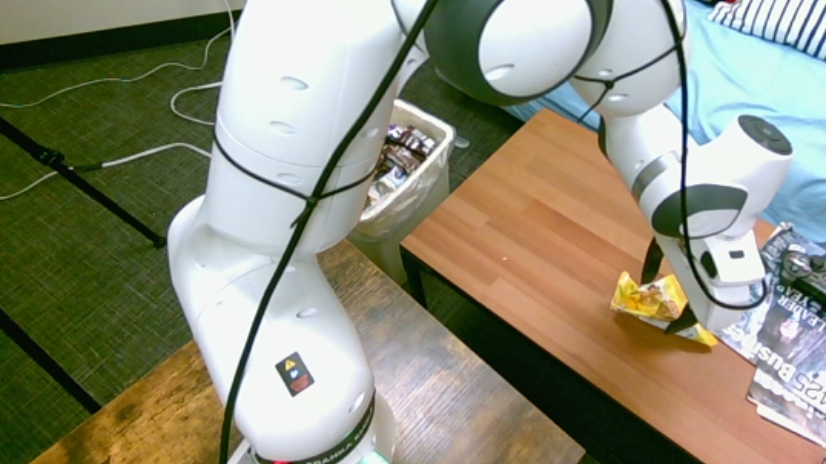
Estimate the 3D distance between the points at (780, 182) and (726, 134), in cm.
8.4
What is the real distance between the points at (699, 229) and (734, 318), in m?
0.160
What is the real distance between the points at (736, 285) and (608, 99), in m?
0.350
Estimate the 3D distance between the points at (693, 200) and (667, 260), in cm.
28.0
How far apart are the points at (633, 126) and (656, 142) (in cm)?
3.5
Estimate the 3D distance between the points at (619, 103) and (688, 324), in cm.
46.0
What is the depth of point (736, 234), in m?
0.706
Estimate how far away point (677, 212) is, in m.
0.624
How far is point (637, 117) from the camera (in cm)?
68.6
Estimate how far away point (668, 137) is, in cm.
66.2
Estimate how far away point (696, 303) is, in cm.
75.9
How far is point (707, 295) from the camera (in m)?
0.738
